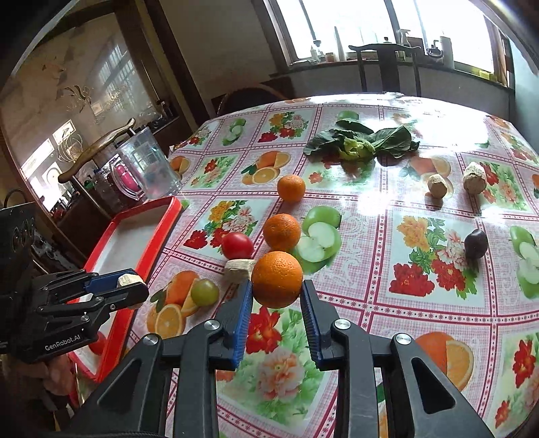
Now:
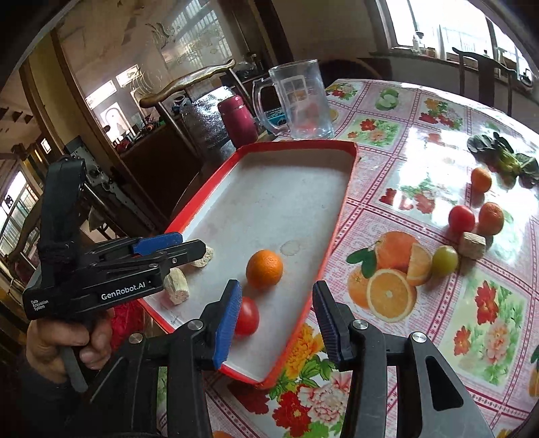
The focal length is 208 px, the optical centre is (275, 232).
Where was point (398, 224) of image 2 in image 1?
[189, 264]
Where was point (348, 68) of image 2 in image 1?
[252, 95]
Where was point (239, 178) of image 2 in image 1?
[117, 241]
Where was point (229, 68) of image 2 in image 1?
[129, 128]
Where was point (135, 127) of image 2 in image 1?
[66, 194]
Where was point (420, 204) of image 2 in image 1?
[214, 238]
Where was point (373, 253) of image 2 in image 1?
[165, 293]
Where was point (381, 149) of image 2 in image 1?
[209, 189]
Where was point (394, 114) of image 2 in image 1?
[236, 145]
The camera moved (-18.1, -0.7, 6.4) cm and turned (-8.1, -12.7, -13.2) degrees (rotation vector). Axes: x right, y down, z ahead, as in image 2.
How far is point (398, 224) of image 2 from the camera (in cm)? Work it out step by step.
In image 1: (189, 264)
Lens distortion: too large to triangulate
Depth by eye ≈ 18.9 cm
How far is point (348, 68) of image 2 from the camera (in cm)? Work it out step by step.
In image 1: (252, 95)
Lens distortion: too large to triangulate
Depth by eye ≈ 118.3 cm
